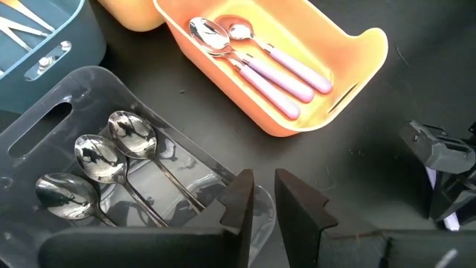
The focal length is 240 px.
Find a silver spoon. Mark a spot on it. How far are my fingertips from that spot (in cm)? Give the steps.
Where the fingertips would meet: at (262, 178), depth ~ 11.0 cm
Silver spoon: at (67, 194), depth ~ 21.8 cm
Forward = object depth - fingertip depth = 21.8 - 11.0 = 10.8 cm
Right of the fingertips ~ -16.8 cm
Down from the fingertips ~ 3.4 cm
Distance = sqrt(forward**2 + right**2 + down**2) = sqrt(10.8**2 + (-16.8)**2 + 3.4**2) = 20.3 cm
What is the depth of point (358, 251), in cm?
4.3
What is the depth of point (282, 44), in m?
0.30
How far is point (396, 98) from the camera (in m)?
0.30
